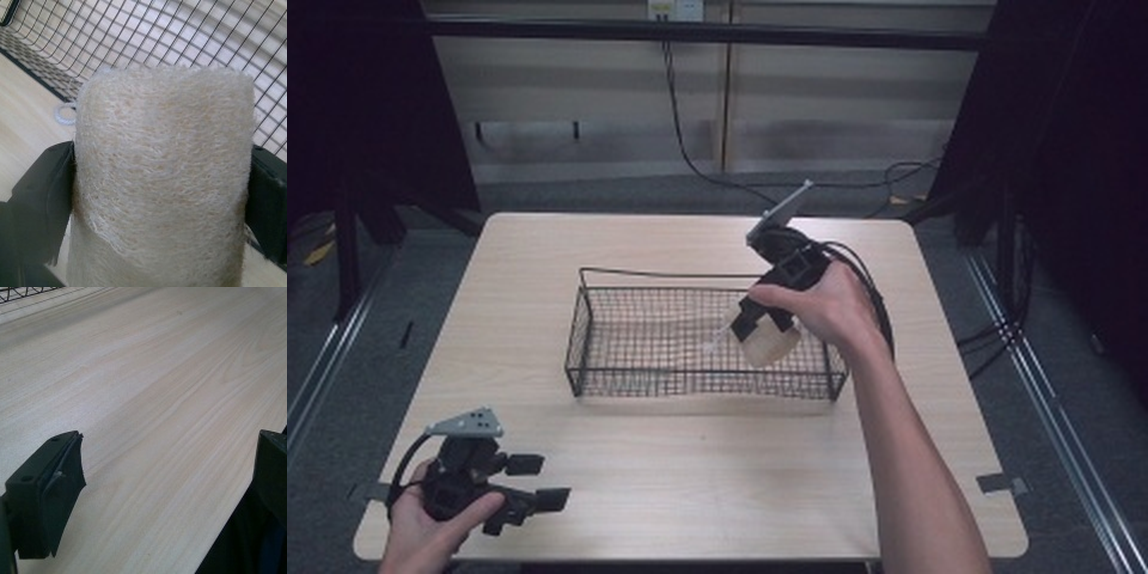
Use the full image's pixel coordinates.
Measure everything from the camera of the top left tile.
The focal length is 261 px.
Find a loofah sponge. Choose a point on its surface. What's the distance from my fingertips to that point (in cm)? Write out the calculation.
Where the fingertips would meet: pixel (149, 158), depth ≈ 11.2 cm
Loofah sponge: pixel (163, 180), depth ≈ 7.1 cm
Forward = object depth - fingertip depth = 7.1 - 11.2 = -4.1 cm
Right of the fingertips ≈ 0.1 cm
Down from the fingertips ≈ 0.3 cm
Distance = sqrt(forward^2 + right^2 + down^2) = sqrt((-4.1)^2 + 0.1^2 + 0.3^2) = 4.1 cm
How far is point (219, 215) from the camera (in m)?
0.075
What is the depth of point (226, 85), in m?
0.071
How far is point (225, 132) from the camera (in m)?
0.072
